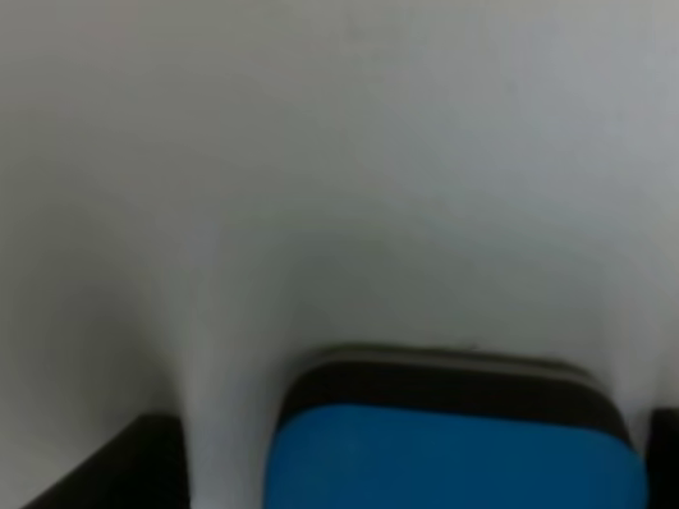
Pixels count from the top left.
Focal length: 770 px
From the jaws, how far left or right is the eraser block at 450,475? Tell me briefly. Probably 0.4 cm to the right.
